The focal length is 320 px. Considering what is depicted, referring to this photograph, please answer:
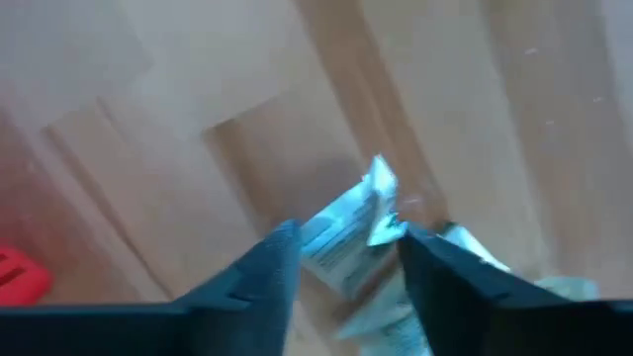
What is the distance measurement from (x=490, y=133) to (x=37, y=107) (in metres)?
0.134

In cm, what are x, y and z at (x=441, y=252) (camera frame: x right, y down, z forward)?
(3.0, 1.9, 8.1)

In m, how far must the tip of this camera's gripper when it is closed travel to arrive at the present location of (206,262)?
0.053

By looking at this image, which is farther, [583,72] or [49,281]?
[49,281]

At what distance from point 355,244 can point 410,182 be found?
0.090 ft

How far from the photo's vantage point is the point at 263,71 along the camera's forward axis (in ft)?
0.293

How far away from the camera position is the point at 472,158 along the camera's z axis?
95 mm

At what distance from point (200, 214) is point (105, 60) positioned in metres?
0.052

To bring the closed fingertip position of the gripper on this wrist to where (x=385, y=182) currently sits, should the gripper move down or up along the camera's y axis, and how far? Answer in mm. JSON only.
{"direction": "up", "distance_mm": 17}

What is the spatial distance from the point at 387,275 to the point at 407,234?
23 mm

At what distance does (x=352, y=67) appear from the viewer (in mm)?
88

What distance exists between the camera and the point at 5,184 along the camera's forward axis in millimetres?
105

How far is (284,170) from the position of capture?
9.9 cm

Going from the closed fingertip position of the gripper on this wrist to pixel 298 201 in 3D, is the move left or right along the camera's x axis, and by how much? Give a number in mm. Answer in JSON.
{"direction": "left", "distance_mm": 18}

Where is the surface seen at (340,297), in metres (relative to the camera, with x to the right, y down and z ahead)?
(0.006, 0.043, 0.116)

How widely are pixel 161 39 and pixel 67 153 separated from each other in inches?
1.94

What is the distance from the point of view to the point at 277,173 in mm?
100

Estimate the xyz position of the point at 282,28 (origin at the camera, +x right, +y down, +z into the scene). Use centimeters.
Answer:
(-1.1, -4.0, 8.5)

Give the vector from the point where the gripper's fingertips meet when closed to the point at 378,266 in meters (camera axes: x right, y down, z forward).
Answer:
(0.008, 0.011, 0.001)

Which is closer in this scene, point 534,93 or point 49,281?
point 534,93

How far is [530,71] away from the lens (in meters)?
0.086

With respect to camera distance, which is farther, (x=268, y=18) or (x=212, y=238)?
(x=212, y=238)

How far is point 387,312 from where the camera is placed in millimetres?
117

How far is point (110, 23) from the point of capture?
0.086 m
